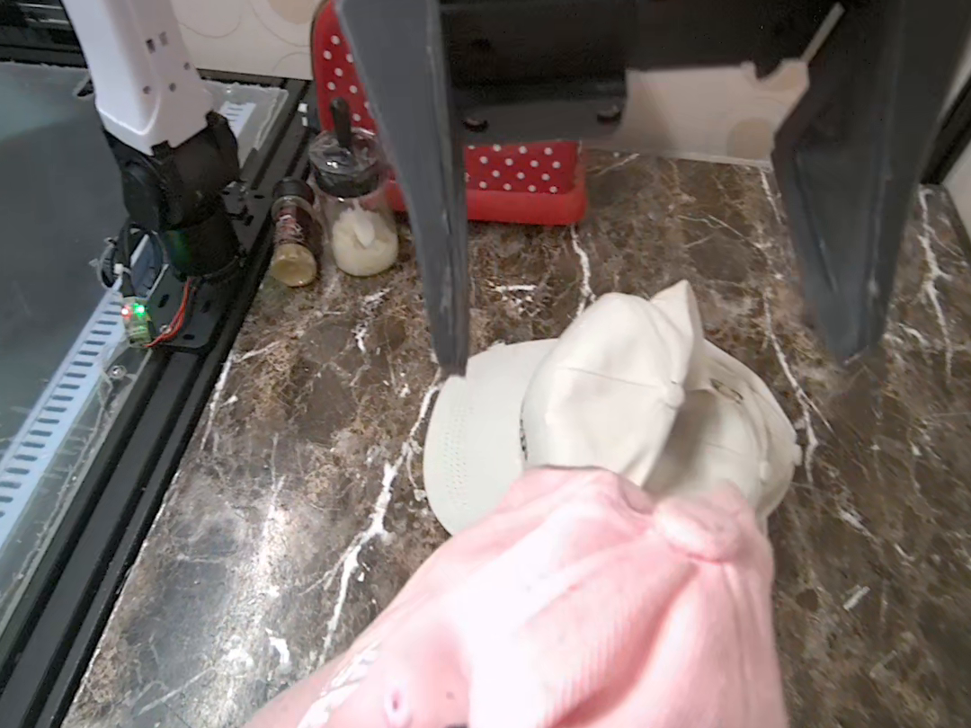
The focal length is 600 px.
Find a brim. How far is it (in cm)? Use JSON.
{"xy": [475, 460], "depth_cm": 46.1}
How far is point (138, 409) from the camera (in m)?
0.497
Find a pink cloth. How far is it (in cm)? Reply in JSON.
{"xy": [577, 632], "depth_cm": 7.9}
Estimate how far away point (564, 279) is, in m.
0.593
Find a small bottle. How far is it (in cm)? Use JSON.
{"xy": [295, 217], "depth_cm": 57.7}
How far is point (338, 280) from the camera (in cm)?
58.0
